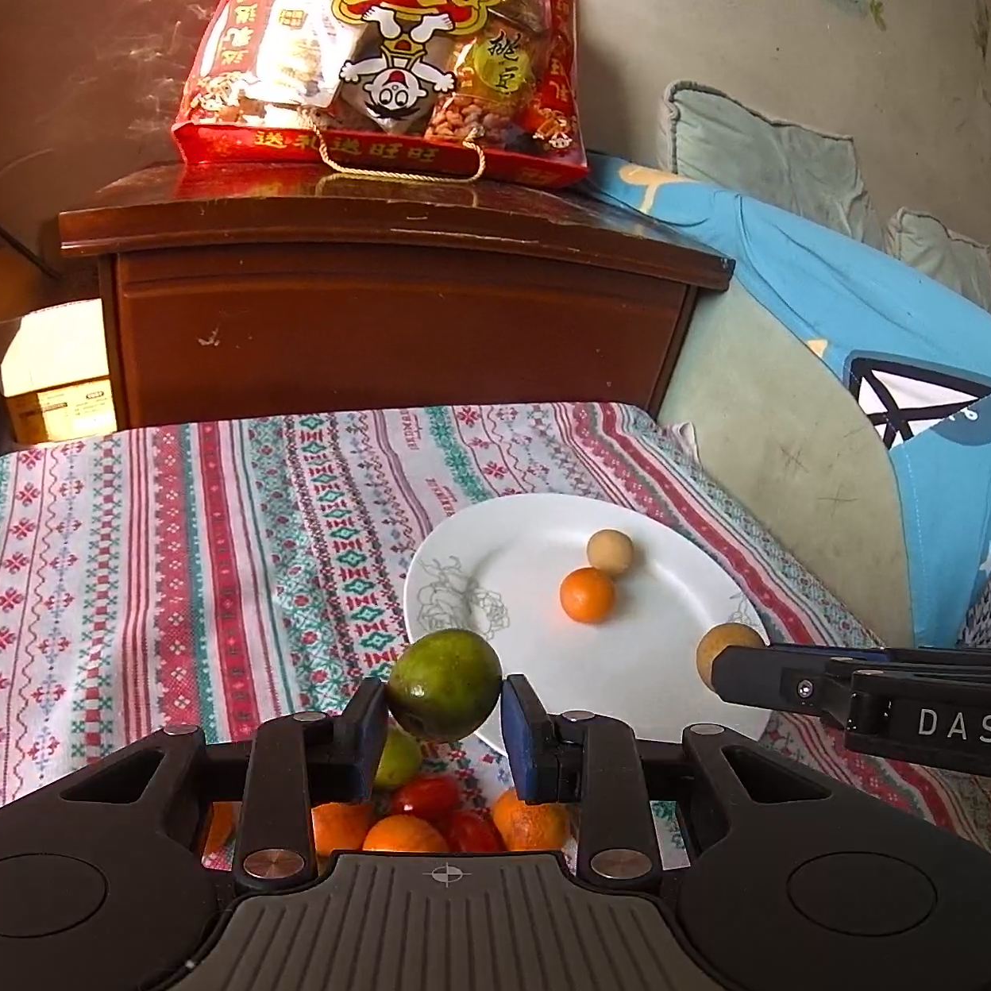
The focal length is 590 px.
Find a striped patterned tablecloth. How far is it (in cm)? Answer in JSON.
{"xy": [131, 557], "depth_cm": 29.3}
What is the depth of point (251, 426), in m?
0.369
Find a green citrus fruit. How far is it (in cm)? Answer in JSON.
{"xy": [445, 685], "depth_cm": 14.4}
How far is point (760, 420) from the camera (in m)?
0.413
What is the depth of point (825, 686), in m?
0.138
